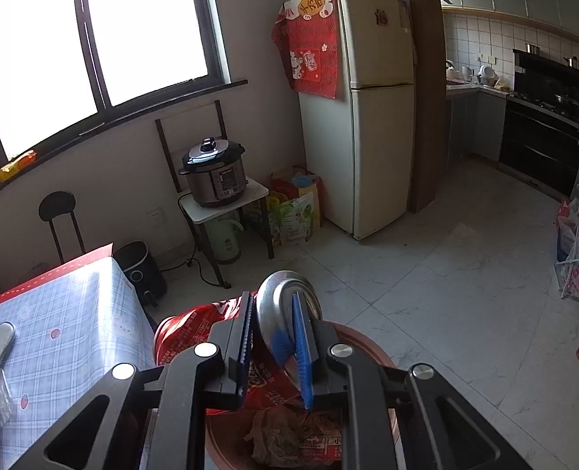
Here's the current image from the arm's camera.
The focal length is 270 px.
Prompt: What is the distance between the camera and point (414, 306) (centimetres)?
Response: I'd estimate 115.7 centimetres.

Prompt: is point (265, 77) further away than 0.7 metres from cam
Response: Yep

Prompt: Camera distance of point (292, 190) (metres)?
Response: I'd say 1.549 metres.

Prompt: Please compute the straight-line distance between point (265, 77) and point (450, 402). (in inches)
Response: 64.3 inches

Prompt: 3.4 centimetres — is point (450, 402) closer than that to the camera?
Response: Nope

